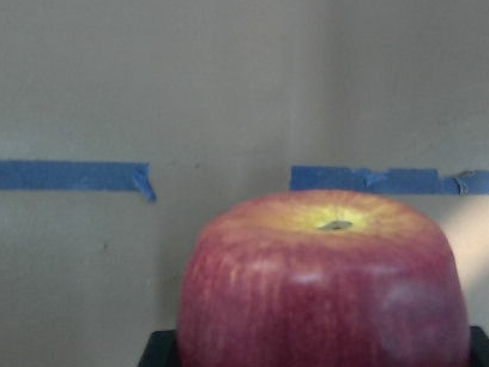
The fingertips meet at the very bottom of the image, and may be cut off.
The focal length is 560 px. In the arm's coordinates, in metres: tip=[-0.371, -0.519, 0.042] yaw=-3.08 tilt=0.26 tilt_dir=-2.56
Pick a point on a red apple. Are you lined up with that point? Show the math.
Red apple: pixel (321, 325)
Going straight down, the gripper lands at: (313, 350)
Offset right in the picture ~ -0.009 m
Offset up in the picture ~ 0.019 m
Picture right, in the arm's axes = (cos(yaw), sin(yaw)) = (cos(-3.08), sin(-3.08)) = (-0.998, -0.062)
Picture up, in the arm's axes = (-sin(yaw), cos(yaw)) = (0.062, -0.998)
Move = offset right * picture right + offset up * picture up = -0.009 * (-0.998, -0.062) + 0.019 * (0.062, -0.998) = (0.010, -0.018) m
New position = tip + move = (-0.371, -0.519) + (0.010, -0.018) = (-0.361, -0.537) m
Length of the move = sqrt(0.010**2 + (-0.018)**2) = 0.021 m
Lined up (within 0.02 m)? 0.021 >= 0.02, so no
